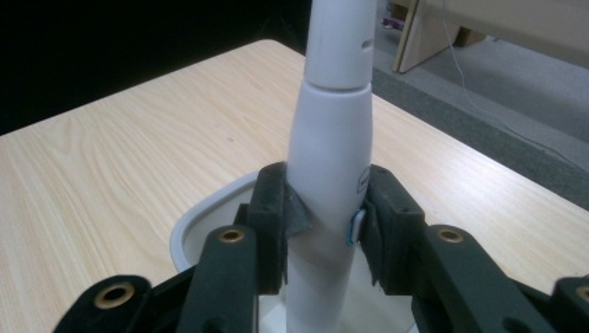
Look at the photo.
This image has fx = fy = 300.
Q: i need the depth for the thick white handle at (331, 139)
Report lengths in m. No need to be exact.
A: The thick white handle at (331, 139) sits about 0.08 metres away.
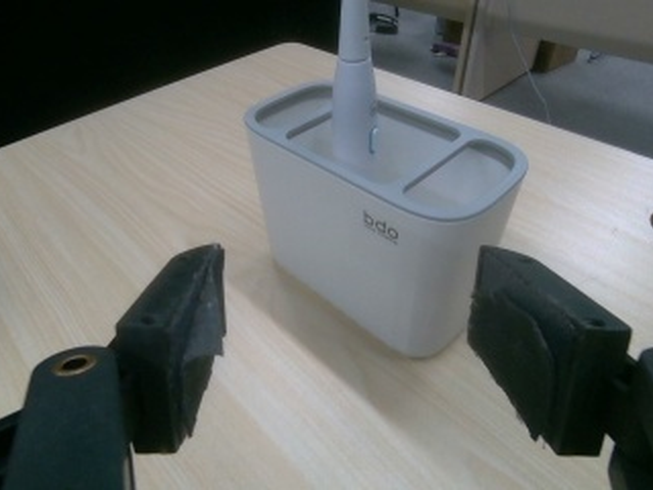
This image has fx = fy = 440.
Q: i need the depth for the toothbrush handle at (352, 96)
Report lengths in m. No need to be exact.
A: The toothbrush handle at (352, 96) sits about 0.22 metres away.
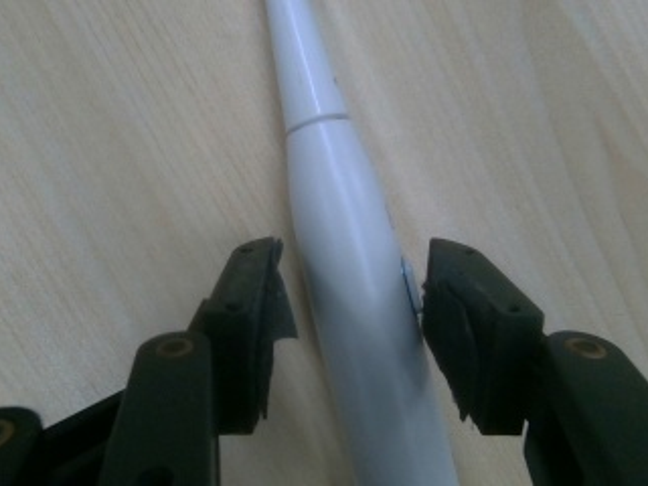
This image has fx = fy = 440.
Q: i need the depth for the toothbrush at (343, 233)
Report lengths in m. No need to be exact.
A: The toothbrush at (343, 233) sits about 0.09 metres away.
